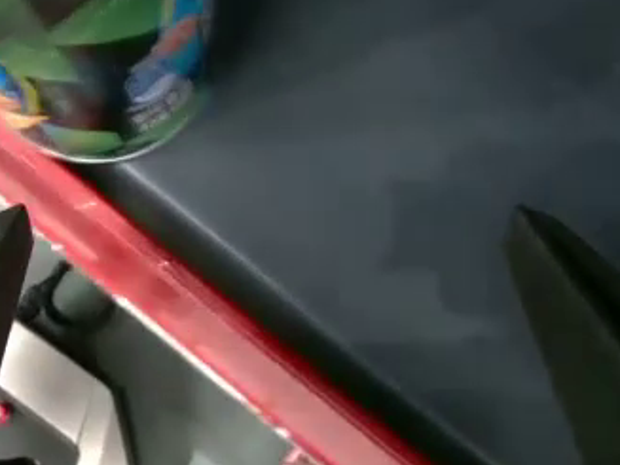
Tell me if pixel (376, 230) is nearer to the camera than 300 mm.
Yes.
What's the camera's distance to pixel (74, 27)? (Unit: mm)
100 mm.
camera to pixel (569, 374) distance pls
(Unit: mm)
108 mm.
Camera distance of pixel (355, 171)? (Unit: mm)
172 mm.
Please tell me the depth of pixel (186, 78) as seen from the camera. (Unit: mm)
146 mm.
Is it more than 200 mm from the camera to pixel (131, 99)?
No.
Could you tell me how far apart pixel (74, 27) and pixel (376, 230) really are? (Unit: mm)
96 mm.
For this image, determine the depth of pixel (461, 323). (Unit: mm)
170 mm.
